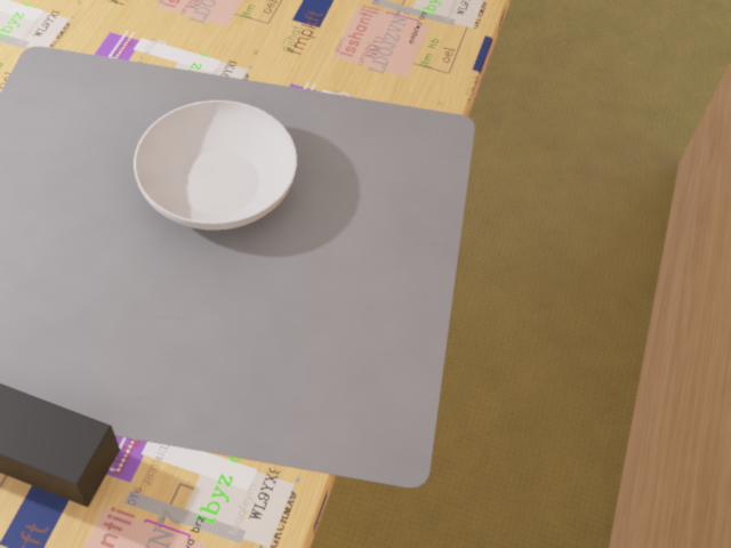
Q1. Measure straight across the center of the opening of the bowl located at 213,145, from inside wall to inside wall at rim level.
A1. 0.11 meters.

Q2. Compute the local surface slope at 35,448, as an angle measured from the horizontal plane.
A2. 0 deg.

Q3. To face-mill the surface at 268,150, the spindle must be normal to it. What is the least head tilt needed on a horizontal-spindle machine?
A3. 57 deg.

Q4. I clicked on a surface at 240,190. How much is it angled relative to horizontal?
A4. 0 deg.

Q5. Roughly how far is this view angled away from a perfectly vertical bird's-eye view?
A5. 34 deg.

